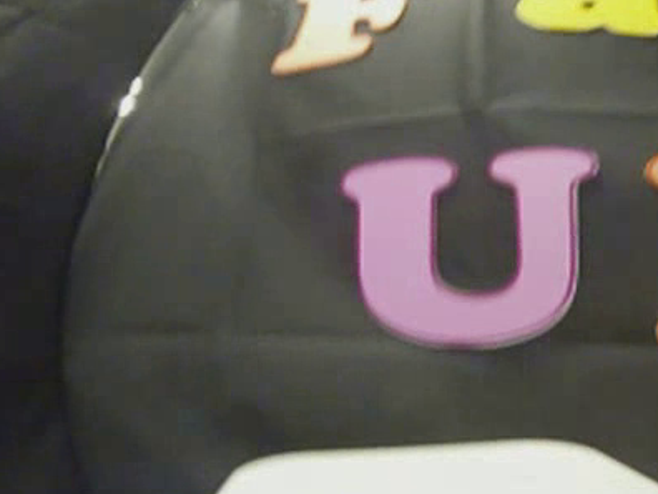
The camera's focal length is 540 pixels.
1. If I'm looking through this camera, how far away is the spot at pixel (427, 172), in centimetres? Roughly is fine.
approx. 64 centimetres
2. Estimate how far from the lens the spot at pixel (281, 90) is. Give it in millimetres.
approx. 775 millimetres
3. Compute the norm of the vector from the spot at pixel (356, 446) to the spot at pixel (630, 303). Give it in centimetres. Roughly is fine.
approx. 40 centimetres
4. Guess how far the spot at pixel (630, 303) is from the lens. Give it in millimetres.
approx. 508 millimetres
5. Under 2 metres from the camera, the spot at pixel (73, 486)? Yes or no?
yes
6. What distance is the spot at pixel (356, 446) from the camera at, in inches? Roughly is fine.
approx. 25 inches
